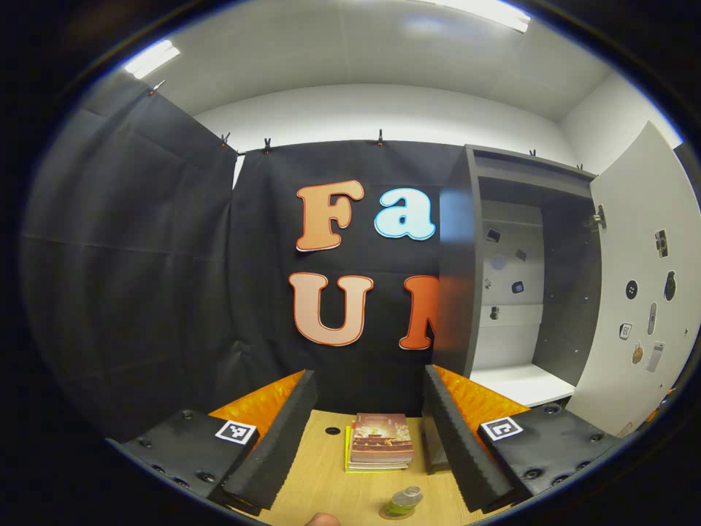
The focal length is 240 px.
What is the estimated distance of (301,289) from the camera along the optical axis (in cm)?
92.0

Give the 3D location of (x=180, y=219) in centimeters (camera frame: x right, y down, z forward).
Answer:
(-60.8, -17.5, 65.9)

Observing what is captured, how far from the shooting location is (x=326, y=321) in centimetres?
89.1

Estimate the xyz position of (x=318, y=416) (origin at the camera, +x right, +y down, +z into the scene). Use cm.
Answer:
(-15.0, 73.9, 79.2)

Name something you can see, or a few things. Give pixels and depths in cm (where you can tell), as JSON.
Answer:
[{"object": "table", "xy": [317, 467]}, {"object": "round coaster", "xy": [388, 516]}, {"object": "grey cabinet", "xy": [521, 277], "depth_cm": 61.5}]

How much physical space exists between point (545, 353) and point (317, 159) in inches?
50.36

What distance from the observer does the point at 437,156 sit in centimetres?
89.8

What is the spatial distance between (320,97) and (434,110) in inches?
35.81

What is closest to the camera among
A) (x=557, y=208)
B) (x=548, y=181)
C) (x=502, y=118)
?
(x=548, y=181)

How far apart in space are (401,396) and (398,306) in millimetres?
439

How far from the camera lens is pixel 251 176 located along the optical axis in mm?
1002

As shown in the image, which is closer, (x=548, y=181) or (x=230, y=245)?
(x=548, y=181)

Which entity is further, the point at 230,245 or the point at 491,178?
the point at 230,245

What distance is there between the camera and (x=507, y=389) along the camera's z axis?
1.384 ft

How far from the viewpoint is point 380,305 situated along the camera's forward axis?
0.845m

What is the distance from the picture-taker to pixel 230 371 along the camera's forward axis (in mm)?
809

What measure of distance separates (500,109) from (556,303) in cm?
169.5

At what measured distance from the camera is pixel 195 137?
64.6cm
